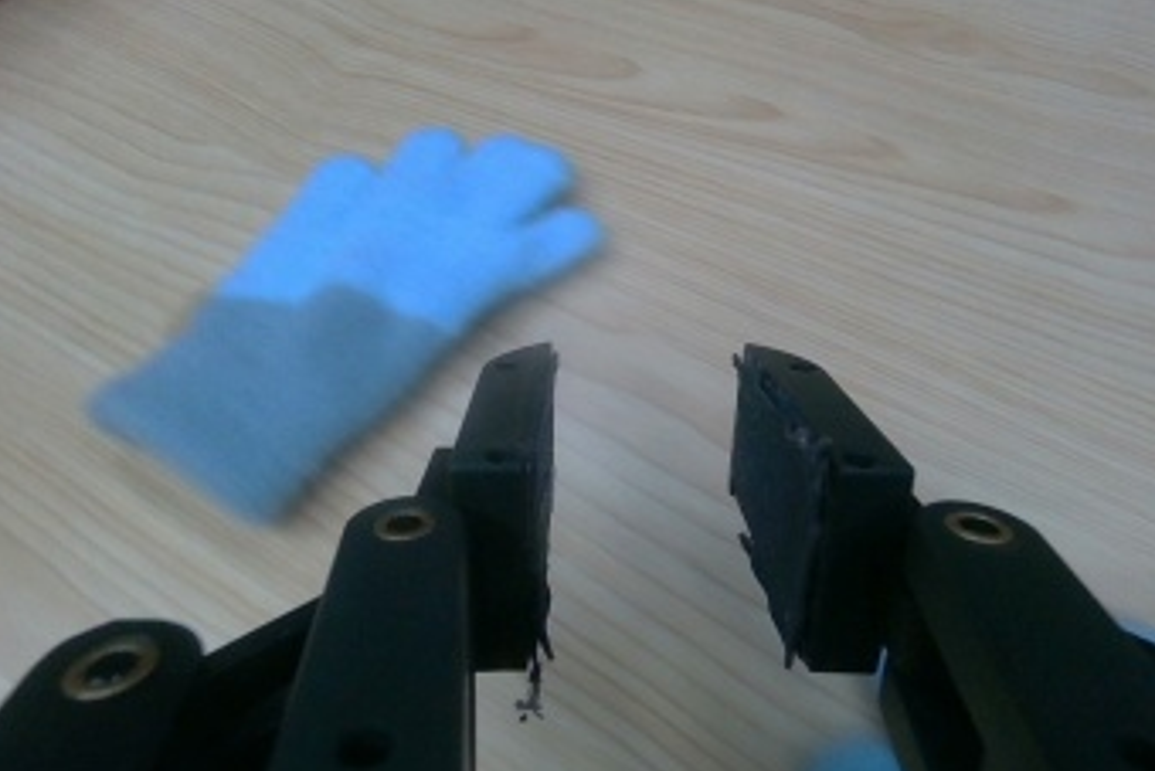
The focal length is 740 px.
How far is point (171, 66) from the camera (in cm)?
26.4
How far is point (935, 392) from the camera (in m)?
0.177
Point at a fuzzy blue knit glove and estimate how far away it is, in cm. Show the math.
Position in the image: (405, 246)
Edges: (162, 458), (533, 144)
Apparent size = sqrt((533 - 162)^2 + (458 - 144)^2) = 486 px
Actual size: about 12.7 cm
Depth = focal length * actual size / apparent size = 740 * 12.7 / 486 = 19.3 cm
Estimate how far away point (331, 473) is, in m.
0.176
